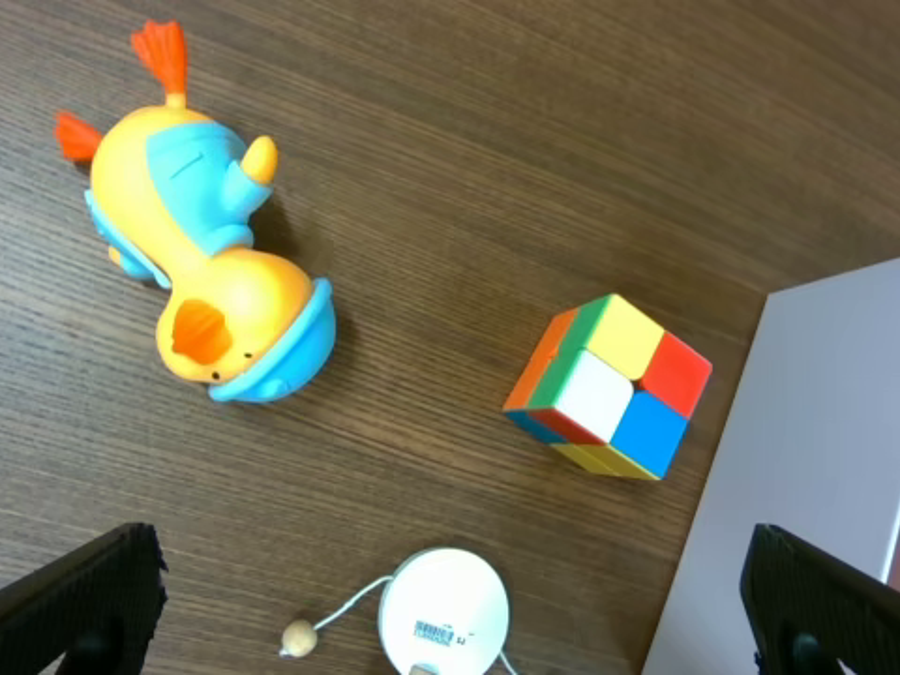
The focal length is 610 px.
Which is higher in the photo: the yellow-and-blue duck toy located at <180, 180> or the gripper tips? The yellow-and-blue duck toy located at <180, 180>.
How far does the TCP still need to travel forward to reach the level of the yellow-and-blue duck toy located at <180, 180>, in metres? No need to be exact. 0.12 metres.
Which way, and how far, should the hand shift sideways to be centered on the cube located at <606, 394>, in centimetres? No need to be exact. Right by 5 centimetres.
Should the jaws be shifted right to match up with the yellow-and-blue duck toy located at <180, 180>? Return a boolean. False
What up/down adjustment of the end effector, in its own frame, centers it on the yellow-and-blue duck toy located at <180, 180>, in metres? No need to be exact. Up by 0.03 metres.
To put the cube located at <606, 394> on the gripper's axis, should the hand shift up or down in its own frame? Down.
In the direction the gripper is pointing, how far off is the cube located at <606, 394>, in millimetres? 114 millimetres.
